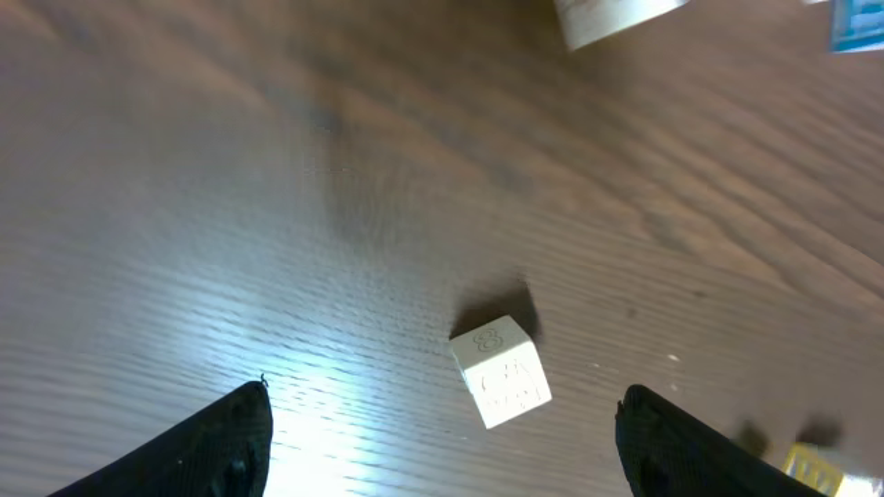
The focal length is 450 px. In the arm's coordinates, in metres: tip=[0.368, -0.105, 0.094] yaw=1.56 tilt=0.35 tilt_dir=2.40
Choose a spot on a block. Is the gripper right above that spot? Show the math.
Block: pixel (495, 351)
Going straight down, the gripper lands at: (386, 282)
Offset right in the image ~ 0.040 m
Offset up in the image ~ -0.025 m
Image right, in the arm's axes = (cos(yaw), sin(yaw)) = (cos(1.56), sin(1.56)) = (0.011, 1.000)
Image up, in the arm's axes = (-sin(yaw), cos(yaw)) = (-1.000, 0.011)
Move = offset right * image right + offset up * image up = 0.040 * (0.011, 1.000) + (-0.025) * (-1.000, 0.011) = (0.025, 0.040) m
Target = tip + move = (0.368, -0.105) + (0.025, 0.040) = (0.393, -0.065) m
Length of the move = sqrt(0.025**2 + 0.040**2) = 0.047 m
Lined up (within 0.02 m)? 0.047 >= 0.02, so no
